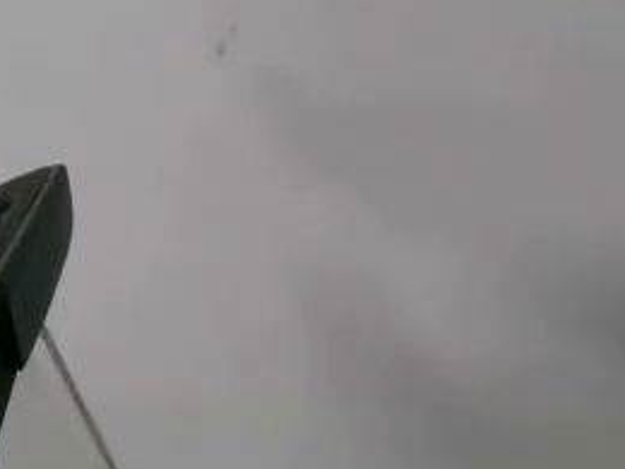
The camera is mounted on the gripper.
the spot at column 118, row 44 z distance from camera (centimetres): 21.0
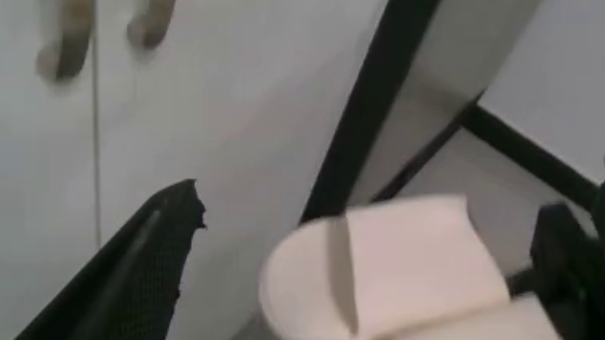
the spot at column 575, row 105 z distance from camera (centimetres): 144.7
